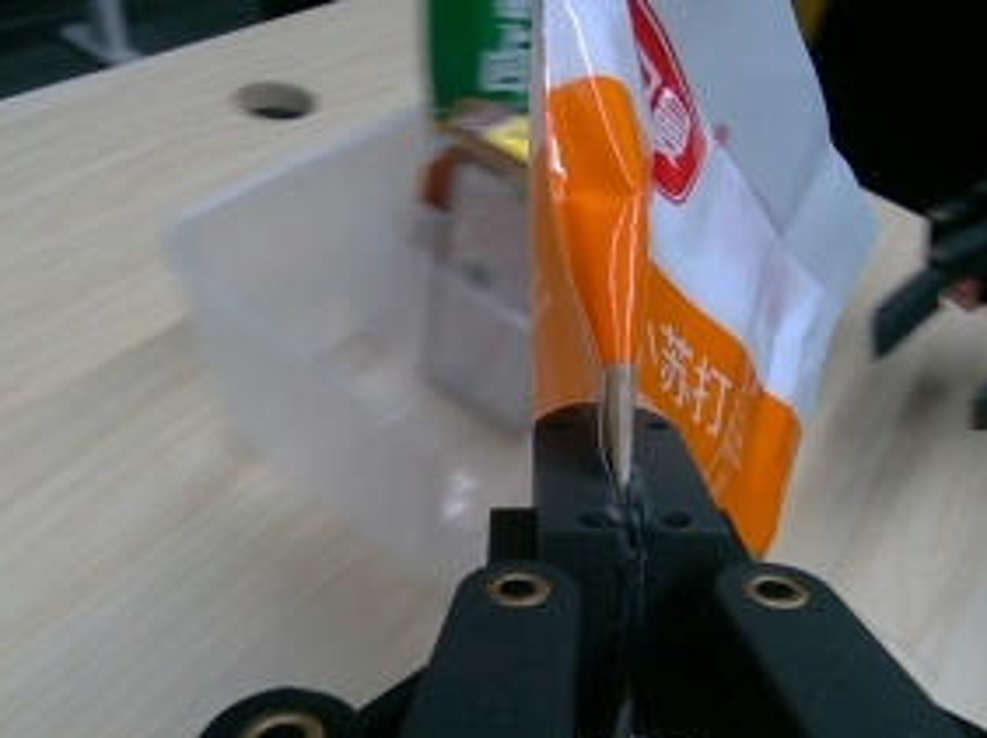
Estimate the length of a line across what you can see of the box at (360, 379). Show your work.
Physical size ≈ 15.3 cm
Edge pixels: (289, 165), (423, 566)
Size in pixels = √((423 - 289)² + (566 - 165)²) = 423 px
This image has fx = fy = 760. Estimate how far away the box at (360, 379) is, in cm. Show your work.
Depth = focal length × physical size / size in pixels = 760 × 15.3 / 423 = 27.5 cm
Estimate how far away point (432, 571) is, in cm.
26.8
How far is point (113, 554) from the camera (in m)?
0.260
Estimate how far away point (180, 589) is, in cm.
25.7
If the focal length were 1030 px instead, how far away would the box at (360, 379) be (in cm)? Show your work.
Depth = focal length × physical size / size in pixels = 1030 × 15.3 / 423 = 37.3 cm
